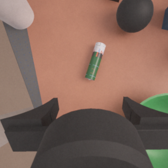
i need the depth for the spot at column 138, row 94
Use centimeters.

20.8 centimeters

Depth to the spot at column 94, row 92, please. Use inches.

8.4 inches

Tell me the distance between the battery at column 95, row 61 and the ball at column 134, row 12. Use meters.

0.090 meters

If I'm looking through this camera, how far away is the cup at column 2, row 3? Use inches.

6.3 inches

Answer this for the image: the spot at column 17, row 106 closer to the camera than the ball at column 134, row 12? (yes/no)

no

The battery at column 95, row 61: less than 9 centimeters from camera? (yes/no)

no

